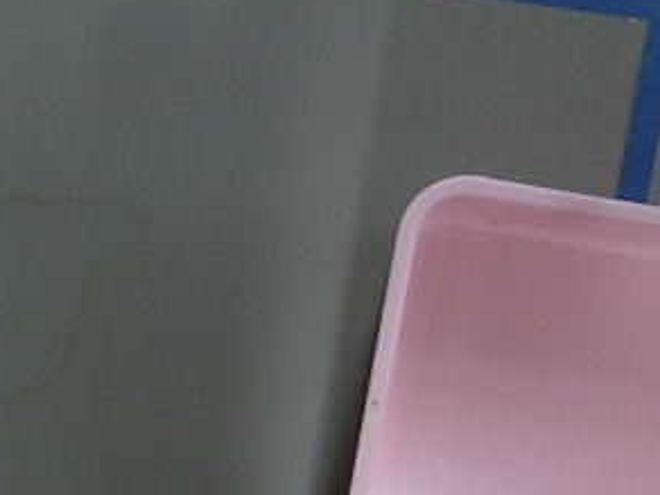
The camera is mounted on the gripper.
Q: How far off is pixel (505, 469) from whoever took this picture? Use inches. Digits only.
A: 13.4
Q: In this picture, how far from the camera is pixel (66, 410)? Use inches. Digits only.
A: 13.5
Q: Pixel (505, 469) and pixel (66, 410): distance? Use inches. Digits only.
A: 5.7
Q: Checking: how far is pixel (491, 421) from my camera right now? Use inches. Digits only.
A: 13.4
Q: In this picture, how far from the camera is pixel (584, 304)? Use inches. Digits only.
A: 13.4
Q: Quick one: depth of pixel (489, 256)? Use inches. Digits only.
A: 13.3
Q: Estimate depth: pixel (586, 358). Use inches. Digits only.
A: 13.4
